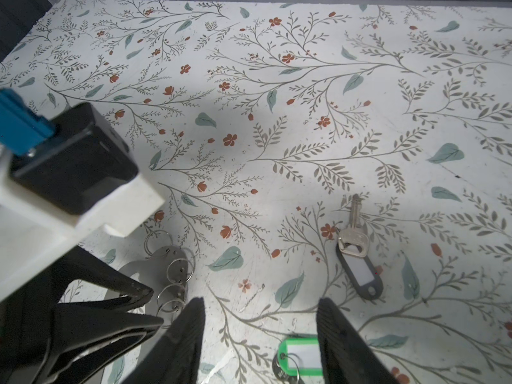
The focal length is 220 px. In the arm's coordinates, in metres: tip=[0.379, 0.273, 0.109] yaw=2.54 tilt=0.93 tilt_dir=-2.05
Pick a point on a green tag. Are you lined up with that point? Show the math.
Green tag: pixel (303, 354)
Spot straight below the gripper: (278, 304)
Error right in the image ~ 0.018 m
Error up in the image ~ -0.031 m
Image right, in the arm's axes = (cos(yaw), sin(yaw)) = (cos(2.54), sin(2.54)) = (-0.824, 0.566)
Image up, in the arm's axes = (-sin(yaw), cos(yaw)) = (-0.566, -0.824)
Move = error right * image right + error up * image up = 0.018 * (-0.824, 0.566) + (-0.031) * (-0.566, -0.824) = (0.003, 0.036) m
Goal = tip + move = (0.379, 0.273) + (0.003, 0.036) = (0.382, 0.309) m
Distance to move = sqrt(0.003**2 + 0.036**2) = 0.036 m
Lined up (within 0.02 m)? 0.036 >= 0.02, so no
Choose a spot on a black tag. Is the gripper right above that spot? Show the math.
Black tag: pixel (360, 269)
Spot straight below the gripper: (278, 304)
Error right in the image ~ 0.070 m
Error up in the image ~ 0.024 m
Image right, in the arm's axes = (cos(yaw), sin(yaw)) = (cos(2.54), sin(2.54)) = (-0.824, 0.566)
Image up, in the arm's axes = (-sin(yaw), cos(yaw)) = (-0.566, -0.824)
Move = error right * image right + error up * image up = 0.070 * (-0.824, 0.566) + 0.024 * (-0.566, -0.824) = (-0.071, 0.020) m
Goal = tip + move = (0.379, 0.273) + (-0.071, 0.020) = (0.308, 0.293) m
Distance to move = sqrt((-0.071)**2 + 0.020**2) = 0.074 m
Lined up (within 0.02 m)? 0.074 >= 0.02, so no
